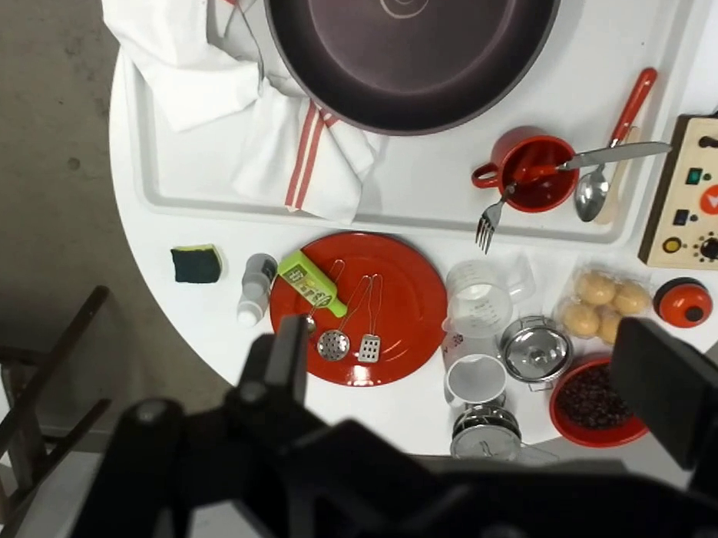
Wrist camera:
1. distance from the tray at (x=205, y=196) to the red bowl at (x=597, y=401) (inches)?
24.0
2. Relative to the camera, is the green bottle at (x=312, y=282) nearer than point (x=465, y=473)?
No.
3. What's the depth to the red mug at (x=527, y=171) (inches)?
26.0
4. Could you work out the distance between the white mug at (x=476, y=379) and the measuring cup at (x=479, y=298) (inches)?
4.2
